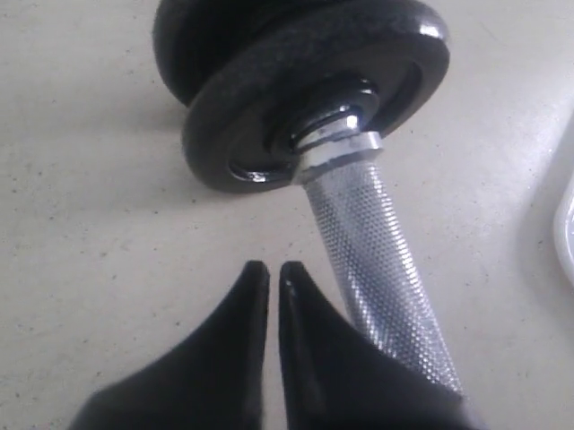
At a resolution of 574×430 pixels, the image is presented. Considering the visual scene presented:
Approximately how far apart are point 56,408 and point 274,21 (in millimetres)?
130

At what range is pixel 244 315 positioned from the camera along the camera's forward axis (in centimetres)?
9.3

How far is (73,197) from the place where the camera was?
15.8 cm

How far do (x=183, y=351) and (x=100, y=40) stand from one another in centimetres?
14.9

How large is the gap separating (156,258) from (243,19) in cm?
9.3

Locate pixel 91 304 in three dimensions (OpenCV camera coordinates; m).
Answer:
(-0.065, 0.037, 0.150)

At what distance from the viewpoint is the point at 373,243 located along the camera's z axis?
0.13m

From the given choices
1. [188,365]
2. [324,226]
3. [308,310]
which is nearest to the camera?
[188,365]

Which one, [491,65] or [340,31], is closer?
[340,31]

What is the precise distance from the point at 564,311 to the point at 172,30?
0.25 meters

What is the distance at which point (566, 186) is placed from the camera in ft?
0.91

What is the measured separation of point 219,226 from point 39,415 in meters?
0.08

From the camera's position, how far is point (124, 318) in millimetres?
152

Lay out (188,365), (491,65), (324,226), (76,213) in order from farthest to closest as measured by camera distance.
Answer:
1. (491,65)
2. (76,213)
3. (324,226)
4. (188,365)

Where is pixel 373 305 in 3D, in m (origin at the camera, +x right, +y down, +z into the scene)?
(0.025, 0.032, 0.127)

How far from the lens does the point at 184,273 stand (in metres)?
0.17

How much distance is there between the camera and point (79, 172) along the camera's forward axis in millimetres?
161

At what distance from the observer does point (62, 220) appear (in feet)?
0.51

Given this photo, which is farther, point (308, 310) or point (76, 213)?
point (76, 213)

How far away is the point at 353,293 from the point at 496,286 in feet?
0.44

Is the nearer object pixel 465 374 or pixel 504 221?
pixel 465 374

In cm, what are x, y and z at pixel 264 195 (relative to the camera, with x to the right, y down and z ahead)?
(-0.9, 0.0, 19.0)

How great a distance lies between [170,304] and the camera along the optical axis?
0.16 metres
